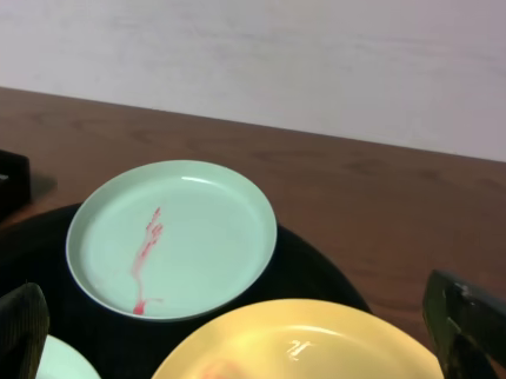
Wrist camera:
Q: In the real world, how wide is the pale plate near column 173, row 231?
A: 17.9cm
